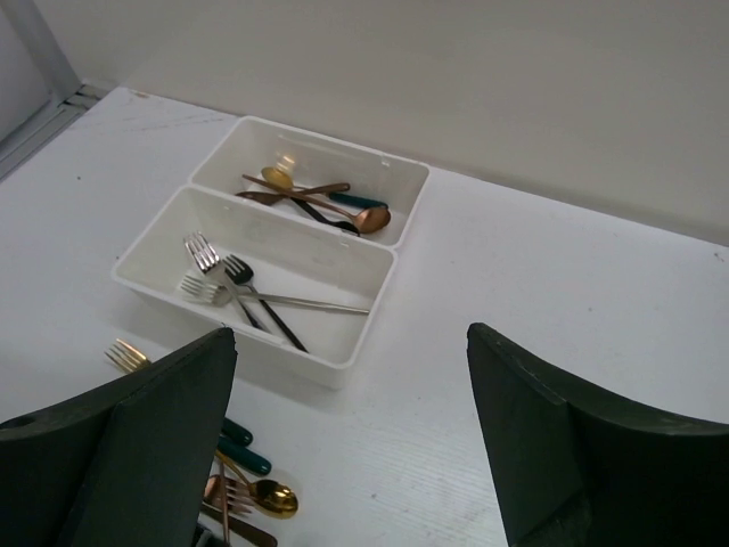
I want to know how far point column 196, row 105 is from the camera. Approximately 76.0 cm.
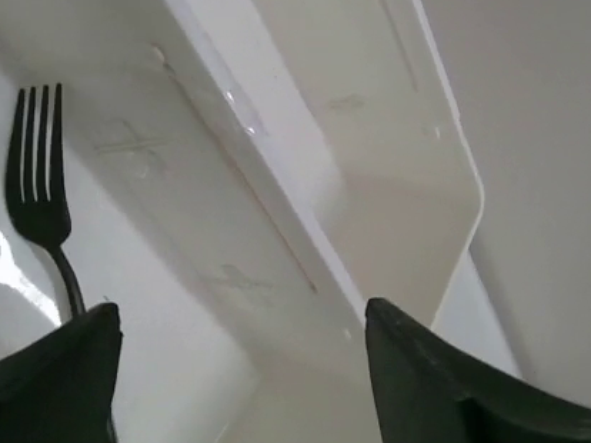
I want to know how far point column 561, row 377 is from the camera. Approximately 68.7 cm.
